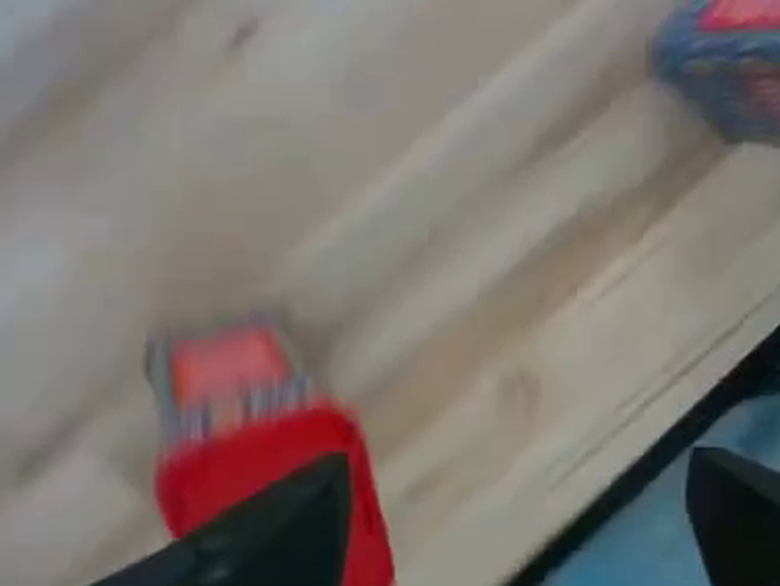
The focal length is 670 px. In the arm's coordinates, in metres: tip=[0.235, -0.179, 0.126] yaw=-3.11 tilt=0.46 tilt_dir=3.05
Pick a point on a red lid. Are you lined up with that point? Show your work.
Red lid: pixel (218, 471)
Where the gripper would land: (299, 272)
Gap right in the image ≈ -0.041 m
Gap up in the image ≈ -0.021 m
Image right, in the arm's axes = (cos(yaw), sin(yaw)) = (cos(-3.11), sin(-3.11)) = (-1.000, -0.032)
Image up, in the arm's axes = (-sin(yaw), cos(yaw)) = (0.032, -1.000)
Move = gap right × image right + gap up × image up = -0.041 × (-1.000, -0.032) + (-0.021) × (0.032, -1.000) = (0.040, 0.022) m
Goal = tip + move = (0.235, -0.179) + (0.040, 0.022) = (0.275, -0.157) m
Length of the move = √(0.040² + 0.022²) = 0.046 m
Lined up (within 0.02 m)? 0.046 ≥ 0.02, so no
